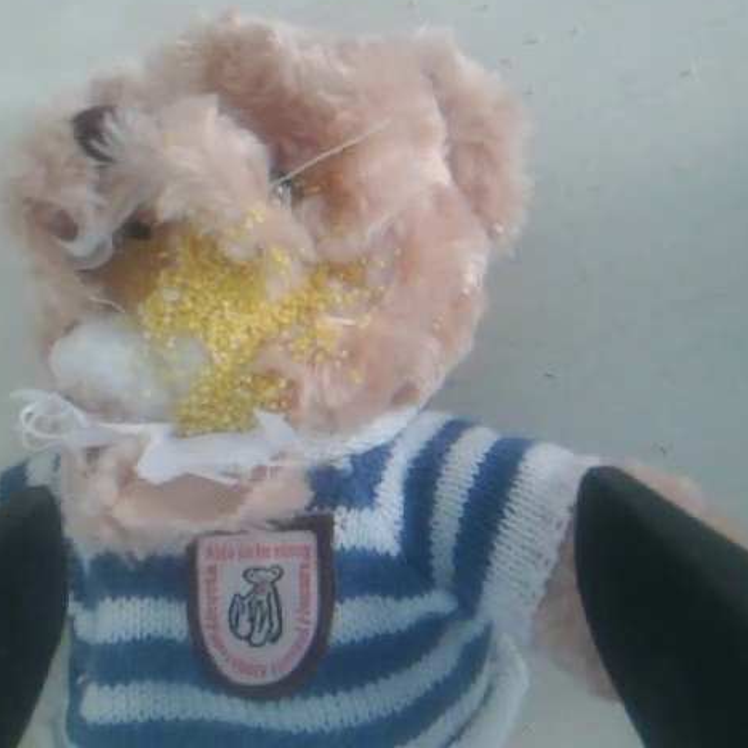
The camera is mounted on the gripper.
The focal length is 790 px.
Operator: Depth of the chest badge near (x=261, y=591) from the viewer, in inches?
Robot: 6.5 in
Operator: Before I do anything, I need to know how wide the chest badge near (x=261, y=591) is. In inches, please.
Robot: 1.2 in
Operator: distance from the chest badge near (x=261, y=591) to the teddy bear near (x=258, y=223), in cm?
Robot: 7.6 cm
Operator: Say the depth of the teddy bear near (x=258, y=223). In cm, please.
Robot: 15.3 cm
